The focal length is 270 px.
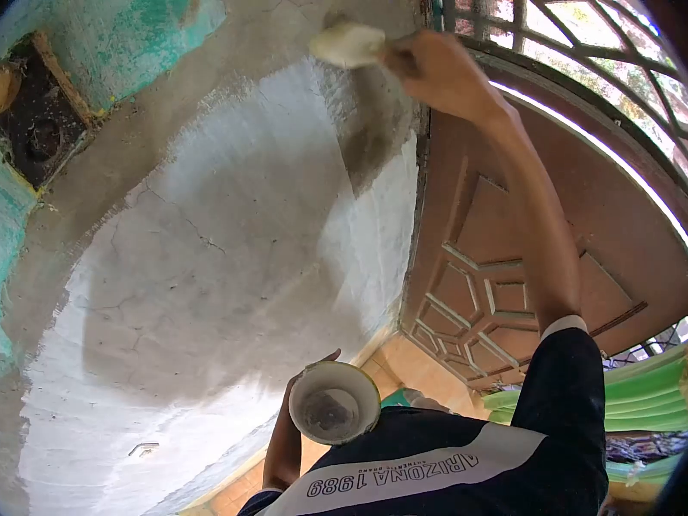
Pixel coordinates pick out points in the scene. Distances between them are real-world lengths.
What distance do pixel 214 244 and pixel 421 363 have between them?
195.4 cm

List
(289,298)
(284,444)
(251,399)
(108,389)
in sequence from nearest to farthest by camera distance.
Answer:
(108,389), (284,444), (289,298), (251,399)

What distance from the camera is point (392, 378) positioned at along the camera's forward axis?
70.73 inches

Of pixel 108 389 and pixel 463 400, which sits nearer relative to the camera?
pixel 108 389

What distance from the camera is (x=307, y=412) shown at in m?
0.564

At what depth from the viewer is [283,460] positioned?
0.392 metres

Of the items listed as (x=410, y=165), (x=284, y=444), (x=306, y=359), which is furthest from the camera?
(x=306, y=359)

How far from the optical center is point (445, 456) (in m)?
0.224

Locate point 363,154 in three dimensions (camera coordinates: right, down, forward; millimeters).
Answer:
(39, -198, 478)

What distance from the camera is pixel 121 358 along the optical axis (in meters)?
0.267

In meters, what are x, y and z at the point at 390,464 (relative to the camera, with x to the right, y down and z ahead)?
(0.062, 0.241, 0.238)

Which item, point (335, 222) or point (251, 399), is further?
point (251, 399)

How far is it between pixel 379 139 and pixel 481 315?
835mm

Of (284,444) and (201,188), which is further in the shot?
(284,444)

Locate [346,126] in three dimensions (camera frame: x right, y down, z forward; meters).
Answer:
(0.008, -0.216, 0.399)

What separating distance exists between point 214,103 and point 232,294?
11.69 inches

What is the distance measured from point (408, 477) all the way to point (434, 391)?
1.882 m

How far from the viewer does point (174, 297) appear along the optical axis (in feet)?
1.030

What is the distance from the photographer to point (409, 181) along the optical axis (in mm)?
690

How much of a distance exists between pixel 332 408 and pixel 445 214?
60.8 centimetres

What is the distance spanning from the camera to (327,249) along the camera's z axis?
570 millimetres

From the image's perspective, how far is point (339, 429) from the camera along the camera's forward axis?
1.772 ft

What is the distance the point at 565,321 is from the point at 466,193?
1.553 feet
